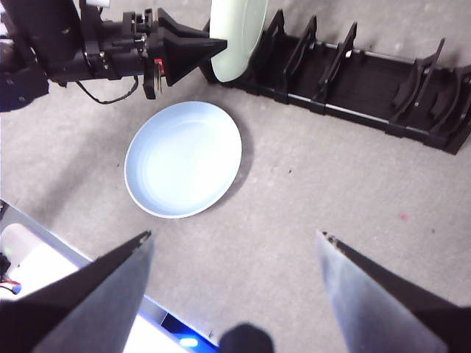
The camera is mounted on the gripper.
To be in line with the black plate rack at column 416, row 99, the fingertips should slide 0.231 meters to the right.
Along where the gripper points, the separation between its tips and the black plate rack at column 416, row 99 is 0.330 meters.
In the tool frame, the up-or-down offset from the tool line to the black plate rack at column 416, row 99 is 0.007 meters up.
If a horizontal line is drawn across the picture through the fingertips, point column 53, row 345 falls below it.
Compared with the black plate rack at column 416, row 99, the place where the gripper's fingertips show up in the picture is lower.
